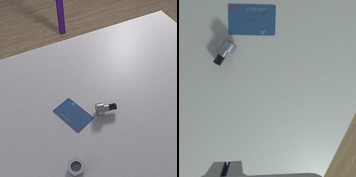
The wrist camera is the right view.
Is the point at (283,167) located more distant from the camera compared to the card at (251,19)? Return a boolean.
True

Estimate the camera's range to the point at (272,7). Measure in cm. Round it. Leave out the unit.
38

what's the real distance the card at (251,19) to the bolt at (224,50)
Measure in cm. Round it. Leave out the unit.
8

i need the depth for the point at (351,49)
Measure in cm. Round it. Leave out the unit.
40

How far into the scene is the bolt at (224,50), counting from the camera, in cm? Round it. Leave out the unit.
37

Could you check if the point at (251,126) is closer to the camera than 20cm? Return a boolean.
False

